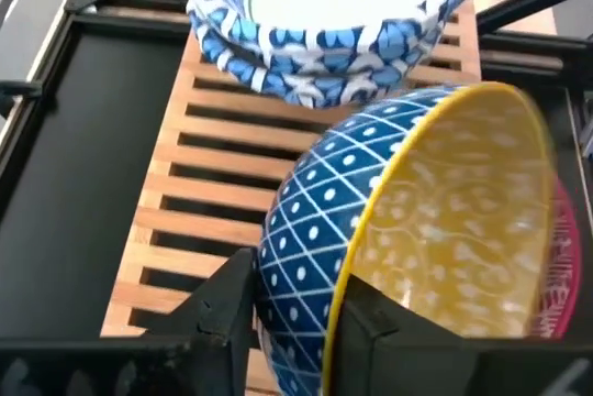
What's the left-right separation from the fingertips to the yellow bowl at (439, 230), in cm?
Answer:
Right 7.2 cm.
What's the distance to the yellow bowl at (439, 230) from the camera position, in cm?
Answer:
Around 14.9 cm.
